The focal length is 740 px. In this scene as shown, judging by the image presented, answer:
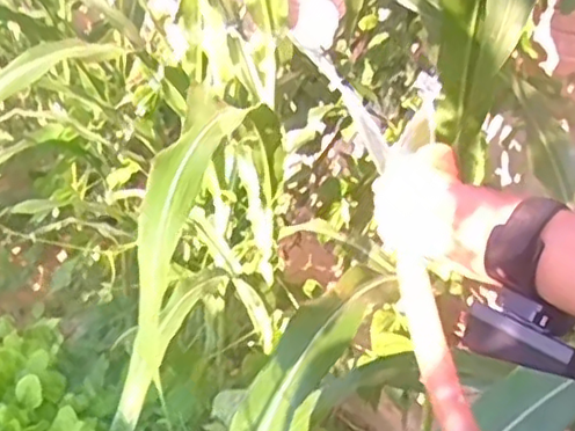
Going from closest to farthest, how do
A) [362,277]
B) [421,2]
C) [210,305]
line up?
[362,277], [421,2], [210,305]

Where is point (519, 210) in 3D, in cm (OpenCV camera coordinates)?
(13.0, -0.3, 40.9)

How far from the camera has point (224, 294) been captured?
2.05 m

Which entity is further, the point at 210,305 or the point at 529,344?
the point at 210,305

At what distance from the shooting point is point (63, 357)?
2.34 m

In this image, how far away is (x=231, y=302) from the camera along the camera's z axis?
205.8cm

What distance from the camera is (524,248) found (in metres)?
0.40

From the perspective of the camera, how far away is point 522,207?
0.41m

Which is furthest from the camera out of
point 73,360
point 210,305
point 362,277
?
point 73,360

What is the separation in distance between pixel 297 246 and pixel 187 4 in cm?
91.9

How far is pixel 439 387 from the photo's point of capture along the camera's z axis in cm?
43.2

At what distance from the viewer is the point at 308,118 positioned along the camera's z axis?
229.7 cm

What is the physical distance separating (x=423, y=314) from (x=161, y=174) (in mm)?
673

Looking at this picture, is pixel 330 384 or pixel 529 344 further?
pixel 330 384

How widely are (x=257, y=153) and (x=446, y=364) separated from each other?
1135 mm

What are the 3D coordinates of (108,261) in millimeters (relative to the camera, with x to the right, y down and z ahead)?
(-432, 111, 1804)

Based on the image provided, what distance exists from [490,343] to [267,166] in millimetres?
1156

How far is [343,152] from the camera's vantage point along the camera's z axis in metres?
2.29

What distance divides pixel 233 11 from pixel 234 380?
0.98 meters

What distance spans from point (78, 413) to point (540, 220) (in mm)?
1847

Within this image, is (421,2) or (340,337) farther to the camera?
(421,2)

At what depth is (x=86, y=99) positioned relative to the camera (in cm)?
222.9

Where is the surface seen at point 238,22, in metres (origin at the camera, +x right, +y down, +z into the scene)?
(-0.109, -0.430, 1.651)
